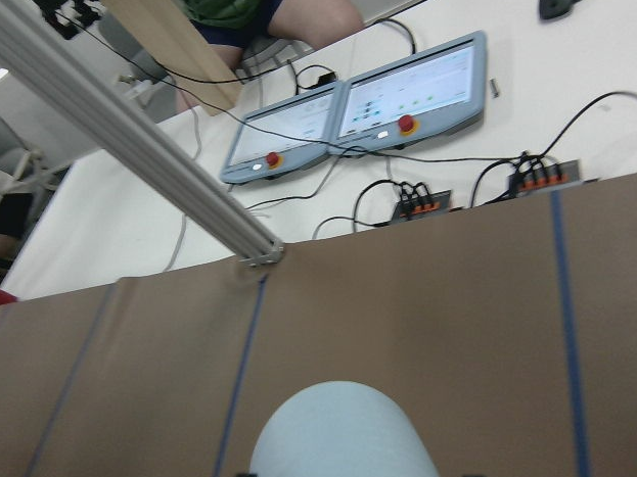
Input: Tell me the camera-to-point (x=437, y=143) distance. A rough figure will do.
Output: ~82 centimeters.
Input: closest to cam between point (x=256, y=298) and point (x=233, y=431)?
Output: Point (x=233, y=431).
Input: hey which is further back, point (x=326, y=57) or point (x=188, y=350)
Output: Point (x=326, y=57).
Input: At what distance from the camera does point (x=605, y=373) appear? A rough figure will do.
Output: ~41 centimeters.
